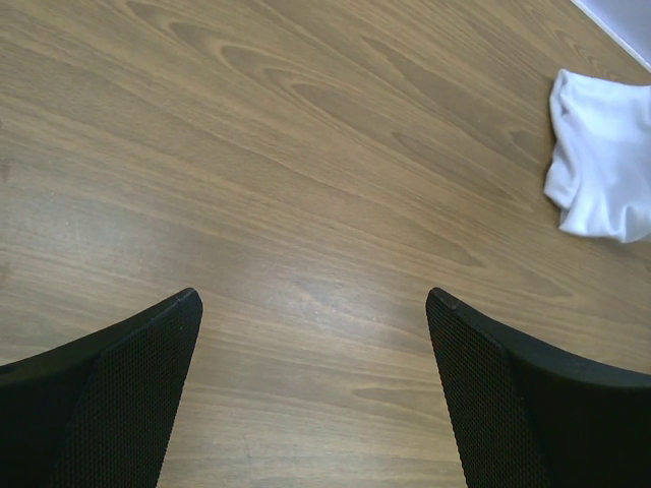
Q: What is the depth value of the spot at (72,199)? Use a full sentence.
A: The distance between the lens and the spot at (72,199) is 230 millimeters.
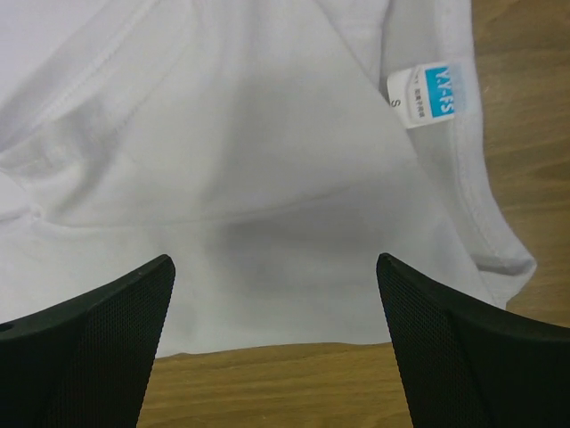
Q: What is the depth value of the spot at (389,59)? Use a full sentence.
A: The distance between the lens and the spot at (389,59) is 156 millimeters.
